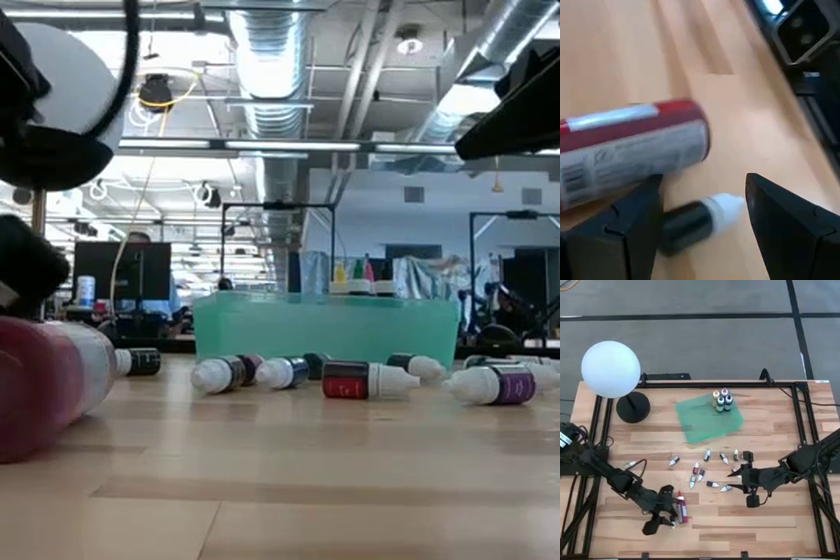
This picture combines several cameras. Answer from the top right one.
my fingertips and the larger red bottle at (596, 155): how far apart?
48mm
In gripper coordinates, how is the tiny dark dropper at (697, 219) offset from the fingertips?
Left 4mm, down 15mm, back 3mm
